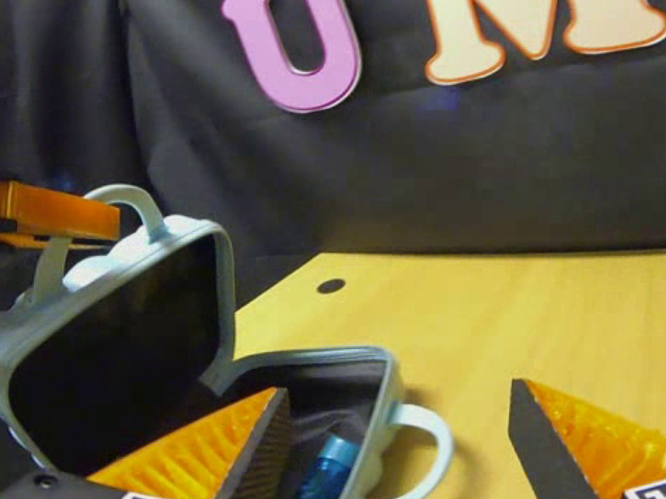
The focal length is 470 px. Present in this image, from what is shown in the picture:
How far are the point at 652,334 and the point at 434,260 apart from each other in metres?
0.426

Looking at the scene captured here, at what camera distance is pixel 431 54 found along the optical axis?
0.641 metres

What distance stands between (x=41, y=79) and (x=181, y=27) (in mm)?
360

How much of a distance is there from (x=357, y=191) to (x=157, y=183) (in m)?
0.537

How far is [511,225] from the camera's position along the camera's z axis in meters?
0.709

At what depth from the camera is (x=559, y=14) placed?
1.685 ft

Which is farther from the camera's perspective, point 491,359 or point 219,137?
point 219,137

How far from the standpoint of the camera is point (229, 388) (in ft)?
1.678

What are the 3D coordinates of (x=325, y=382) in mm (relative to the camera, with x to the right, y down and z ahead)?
(-11, 166, 483)

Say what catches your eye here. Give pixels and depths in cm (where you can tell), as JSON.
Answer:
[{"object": "wooden table", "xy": [646, 345], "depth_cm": 42.3}, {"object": "lid", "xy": [123, 352]}, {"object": "blue bottle", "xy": [318, 489], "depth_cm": 34.2}]

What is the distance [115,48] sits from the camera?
0.946 m

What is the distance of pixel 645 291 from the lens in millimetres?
508

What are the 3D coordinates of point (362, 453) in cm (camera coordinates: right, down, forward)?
(1.9, 19.2, 34.2)

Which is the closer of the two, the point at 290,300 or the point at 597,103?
the point at 597,103

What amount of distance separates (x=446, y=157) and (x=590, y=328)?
387mm

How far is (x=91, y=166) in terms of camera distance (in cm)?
93.9

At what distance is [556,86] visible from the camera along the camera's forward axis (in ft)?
1.870

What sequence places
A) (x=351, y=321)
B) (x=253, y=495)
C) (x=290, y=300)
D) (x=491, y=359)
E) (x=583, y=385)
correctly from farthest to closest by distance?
(x=290, y=300), (x=351, y=321), (x=491, y=359), (x=583, y=385), (x=253, y=495)
